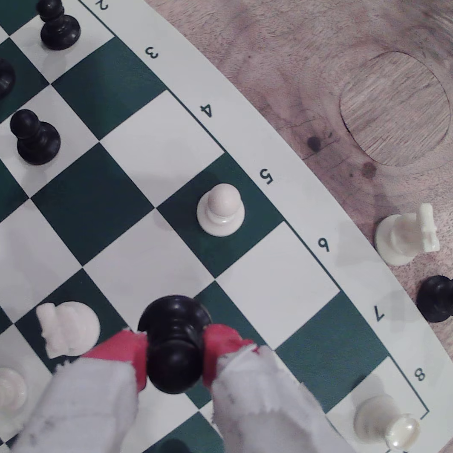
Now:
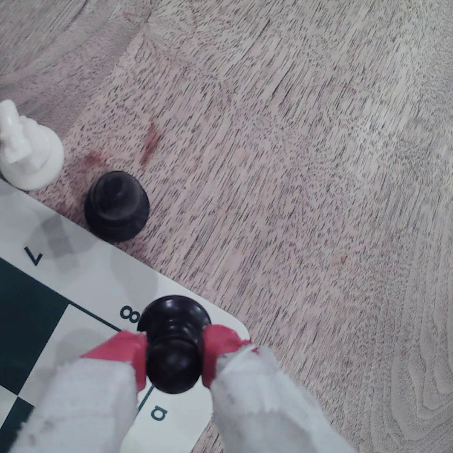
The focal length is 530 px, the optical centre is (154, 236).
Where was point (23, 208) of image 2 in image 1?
[382, 276]
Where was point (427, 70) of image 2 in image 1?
out of view
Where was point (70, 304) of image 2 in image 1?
[388, 356]
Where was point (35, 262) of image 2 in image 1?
[378, 319]
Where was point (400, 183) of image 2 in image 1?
out of view
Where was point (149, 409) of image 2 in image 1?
[403, 443]
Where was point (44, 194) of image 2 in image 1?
[396, 271]
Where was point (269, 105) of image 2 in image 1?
out of view
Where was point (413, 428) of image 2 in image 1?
out of view
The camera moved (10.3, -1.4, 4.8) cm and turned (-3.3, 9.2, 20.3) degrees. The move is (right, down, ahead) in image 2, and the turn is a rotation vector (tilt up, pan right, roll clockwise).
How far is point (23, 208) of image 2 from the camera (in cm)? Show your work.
Match in image 1: (382, 276)
Lens distortion: too large to triangulate
Depth by eye ≈ 16.6 cm
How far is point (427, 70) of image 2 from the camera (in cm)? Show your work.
Match in image 1: out of view, so can't triangulate
Depth by eye ≈ 18.1 cm
